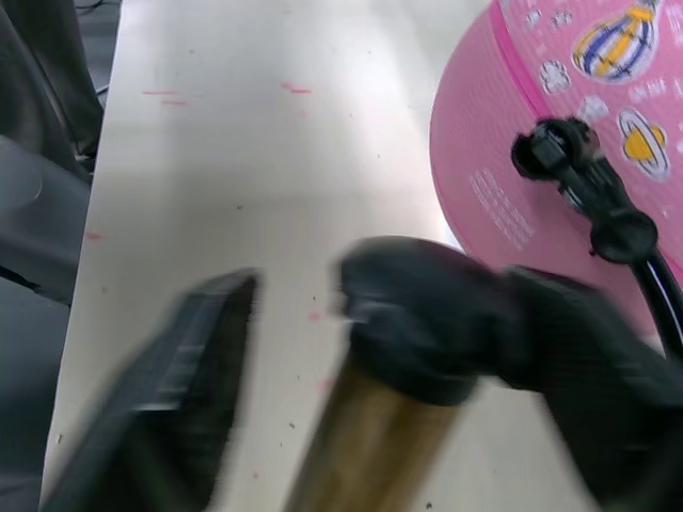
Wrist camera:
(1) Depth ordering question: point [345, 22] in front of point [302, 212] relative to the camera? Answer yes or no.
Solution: no
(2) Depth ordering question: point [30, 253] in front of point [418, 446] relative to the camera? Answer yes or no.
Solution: no
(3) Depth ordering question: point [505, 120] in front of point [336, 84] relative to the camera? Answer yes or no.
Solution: yes
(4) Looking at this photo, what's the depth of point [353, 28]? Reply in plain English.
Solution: In this image, the depth of point [353, 28] is roughly 0.362 m.
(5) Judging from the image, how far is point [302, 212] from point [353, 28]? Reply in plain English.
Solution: A straight line from point [302, 212] to point [353, 28] would be 0.199 m long.
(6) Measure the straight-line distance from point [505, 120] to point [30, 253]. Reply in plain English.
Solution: The distance separating point [505, 120] and point [30, 253] is roughly 0.392 m.
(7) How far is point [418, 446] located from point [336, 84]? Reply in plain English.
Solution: Taking depth into account, point [418, 446] and point [336, 84] are 0.293 m apart.
